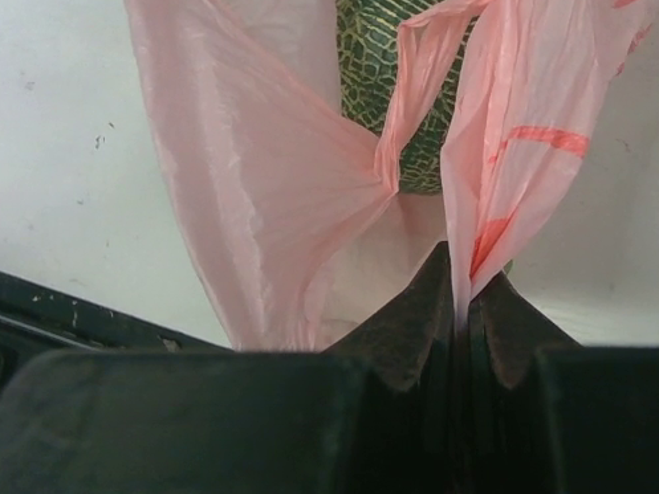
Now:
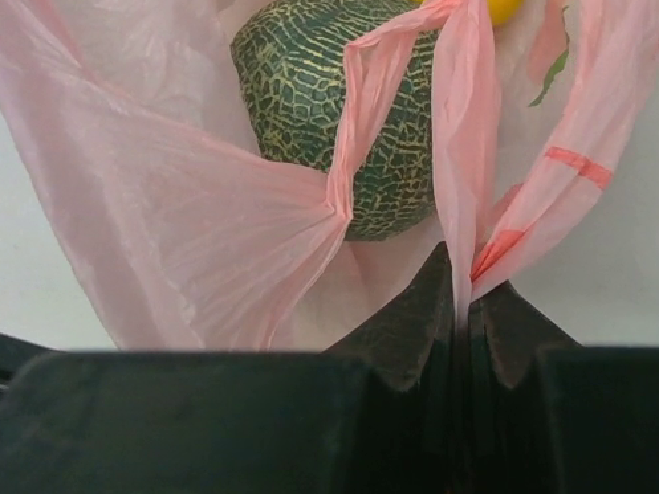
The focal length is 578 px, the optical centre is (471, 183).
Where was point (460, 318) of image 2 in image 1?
on the gripper
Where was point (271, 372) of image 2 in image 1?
on the gripper
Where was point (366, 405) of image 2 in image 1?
on the gripper
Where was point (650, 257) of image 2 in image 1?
out of view
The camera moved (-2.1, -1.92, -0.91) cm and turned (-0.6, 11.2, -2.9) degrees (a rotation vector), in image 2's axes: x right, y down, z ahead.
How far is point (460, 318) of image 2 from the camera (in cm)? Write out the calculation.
Same point in image 1: it moves with the camera, so can't triangulate
Depth by eye ≈ 9.5 cm
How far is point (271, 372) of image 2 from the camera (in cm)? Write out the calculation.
Same point in image 1: it moves with the camera, so can't triangulate
Depth by eye ≈ 3.2 cm
